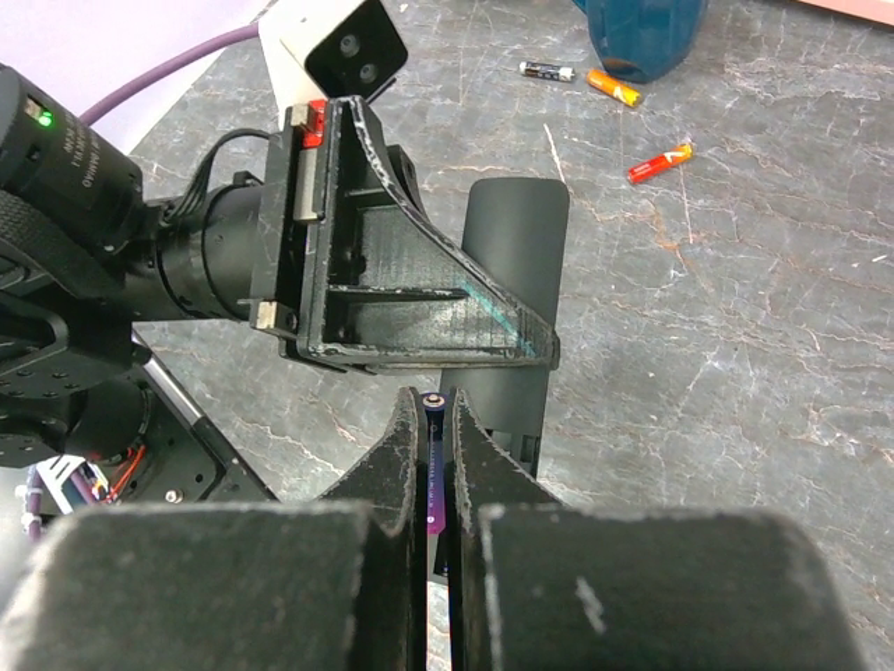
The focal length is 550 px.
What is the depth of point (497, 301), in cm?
18.8
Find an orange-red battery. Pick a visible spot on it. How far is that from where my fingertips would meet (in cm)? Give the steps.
Where the fingertips would meet: at (436, 403), depth ≈ 14.9 cm
Orange-red battery: at (678, 154), depth ≈ 36.2 cm
Forward = object depth − fingertip depth = 36.2 − 14.9 = 21.3 cm
Right of the fingertips ≈ 15.8 cm
Down from the fingertips ≈ -14.0 cm
Total distance = √(forward² + right² + down²) = √(21.3² + 15.8² + (-14.0)²) = 30.0 cm
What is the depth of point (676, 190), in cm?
36.5
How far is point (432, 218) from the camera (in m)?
0.412
